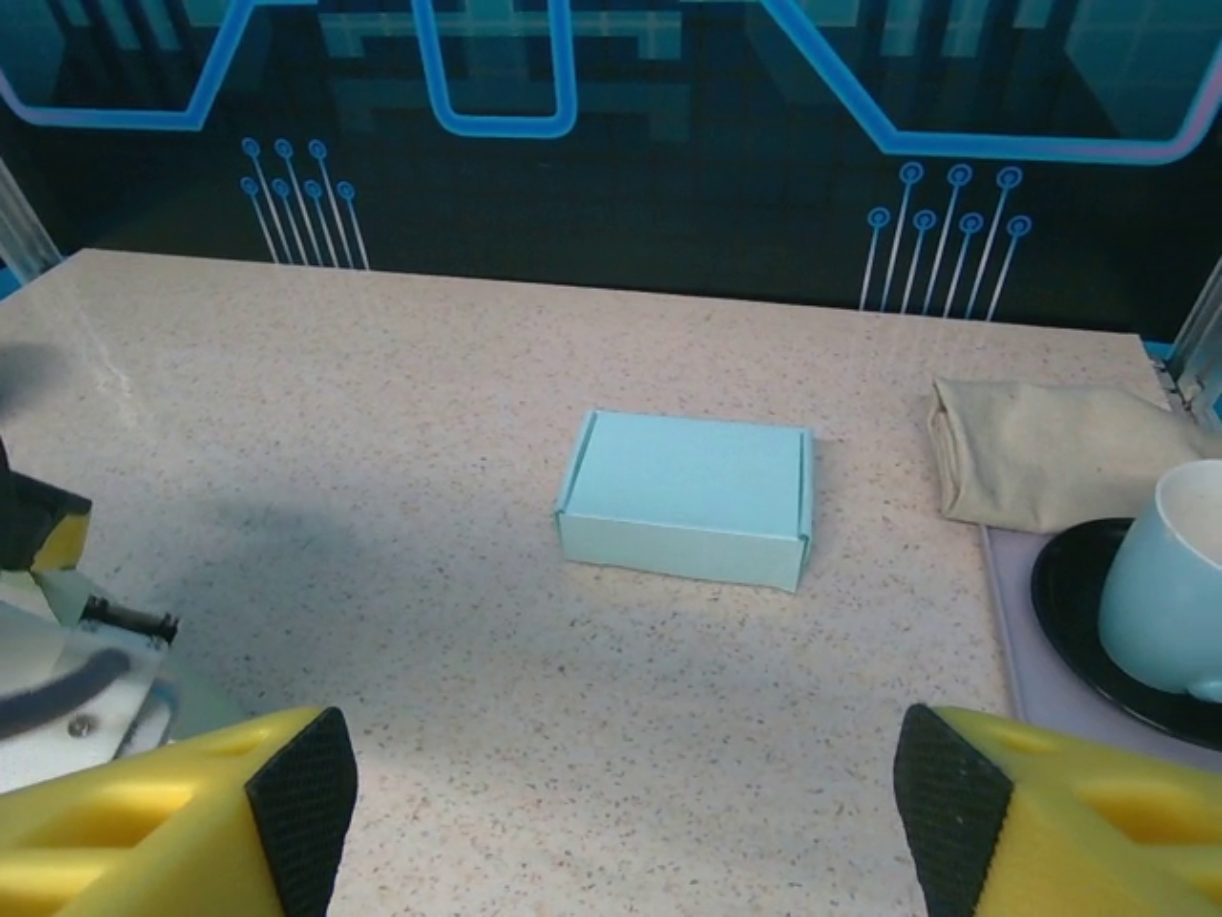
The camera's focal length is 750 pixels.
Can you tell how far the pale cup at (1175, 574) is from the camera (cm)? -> 33.7cm
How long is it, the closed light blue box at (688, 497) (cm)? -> 15.5cm
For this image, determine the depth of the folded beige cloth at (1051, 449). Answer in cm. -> 48.1cm
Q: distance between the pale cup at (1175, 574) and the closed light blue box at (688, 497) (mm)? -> 246mm
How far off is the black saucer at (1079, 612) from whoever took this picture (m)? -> 0.419m
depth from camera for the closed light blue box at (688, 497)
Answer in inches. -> 18.2in
